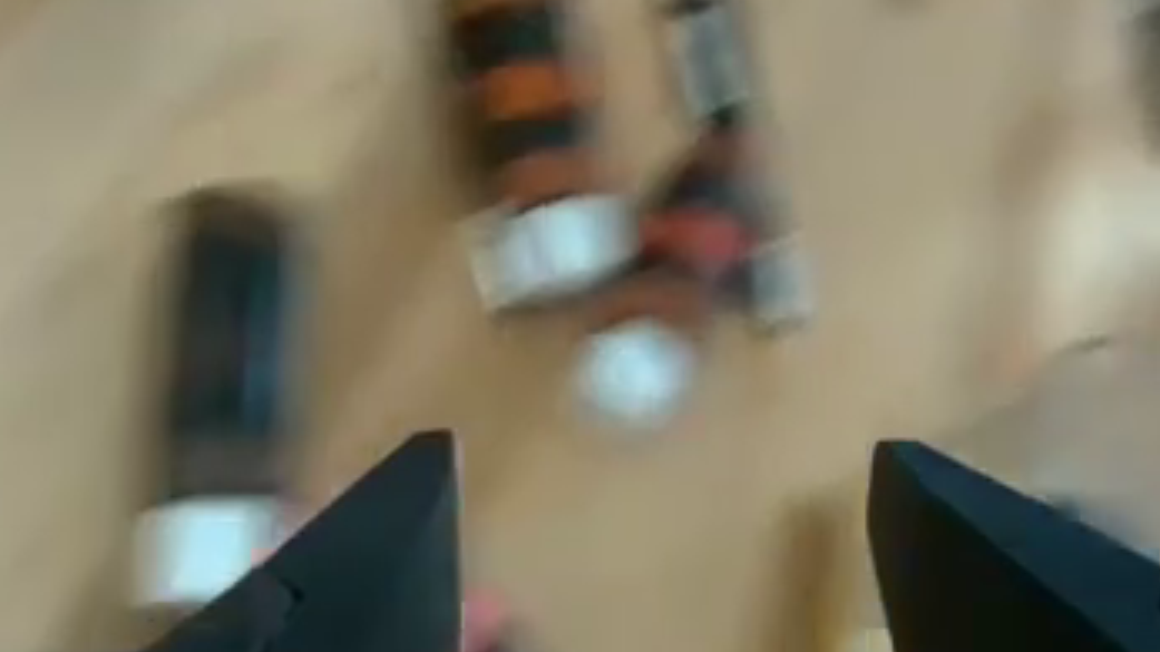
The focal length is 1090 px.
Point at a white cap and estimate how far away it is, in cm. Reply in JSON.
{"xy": [640, 356], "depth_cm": 31.1}
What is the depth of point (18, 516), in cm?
25.0
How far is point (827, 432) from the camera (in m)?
0.370
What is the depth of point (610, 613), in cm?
31.0
